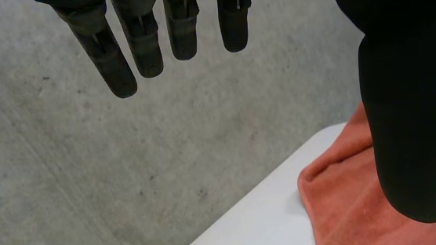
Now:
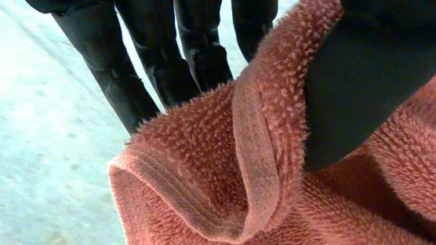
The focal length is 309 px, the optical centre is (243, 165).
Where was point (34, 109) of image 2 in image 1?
out of view
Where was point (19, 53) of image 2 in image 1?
out of view
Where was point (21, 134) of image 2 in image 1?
out of view
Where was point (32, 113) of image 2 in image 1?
out of view
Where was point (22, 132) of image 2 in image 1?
out of view
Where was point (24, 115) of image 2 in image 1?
out of view
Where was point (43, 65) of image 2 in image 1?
out of view
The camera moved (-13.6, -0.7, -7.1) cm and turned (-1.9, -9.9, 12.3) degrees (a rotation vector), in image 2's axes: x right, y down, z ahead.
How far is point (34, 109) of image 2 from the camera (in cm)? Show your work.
Match in image 1: out of view, so can't triangulate
Depth by eye ≈ 57.6 cm
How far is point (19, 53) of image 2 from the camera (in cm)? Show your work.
Match in image 1: out of view, so can't triangulate
Depth by eye ≈ 58.2 cm
